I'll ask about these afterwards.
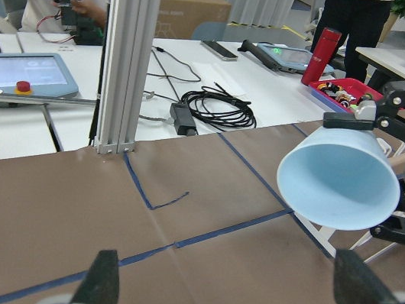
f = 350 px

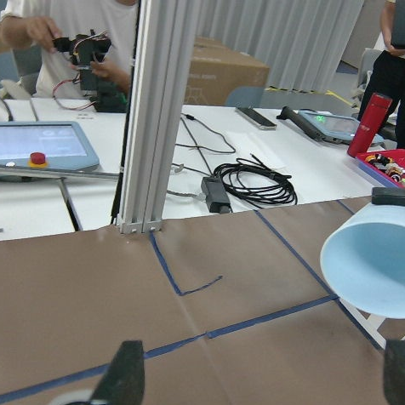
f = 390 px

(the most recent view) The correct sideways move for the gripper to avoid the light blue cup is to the left.
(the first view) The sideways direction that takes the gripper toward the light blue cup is right.
